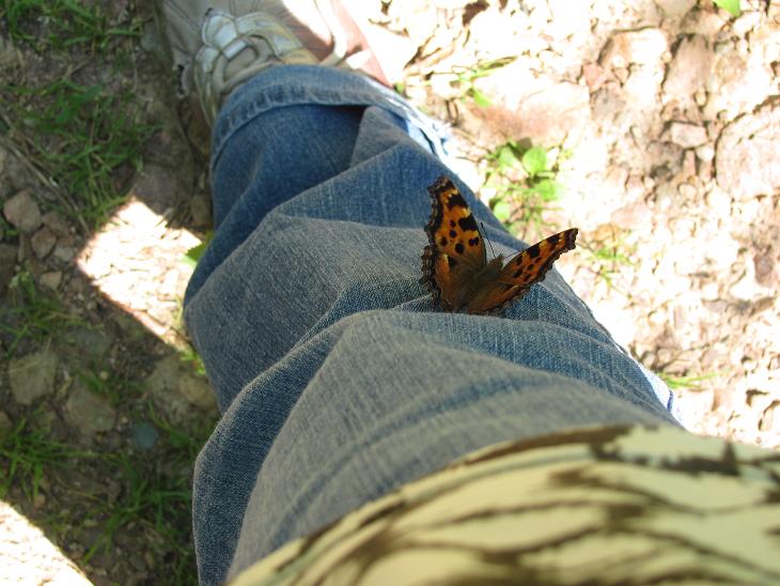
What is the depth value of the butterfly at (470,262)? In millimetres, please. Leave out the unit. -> 337
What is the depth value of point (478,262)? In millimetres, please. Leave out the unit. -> 340
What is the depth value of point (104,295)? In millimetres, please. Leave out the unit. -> 442
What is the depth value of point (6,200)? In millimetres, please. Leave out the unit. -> 440
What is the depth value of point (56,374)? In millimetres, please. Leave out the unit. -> 432
